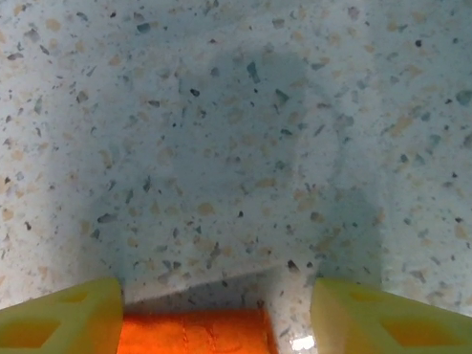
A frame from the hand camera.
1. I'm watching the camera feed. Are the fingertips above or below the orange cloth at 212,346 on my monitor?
The fingertips appear above the orange cloth at 212,346 in the picture.
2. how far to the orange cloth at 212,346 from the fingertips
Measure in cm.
I'd put it at 1.4 cm.
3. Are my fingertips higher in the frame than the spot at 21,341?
Yes.
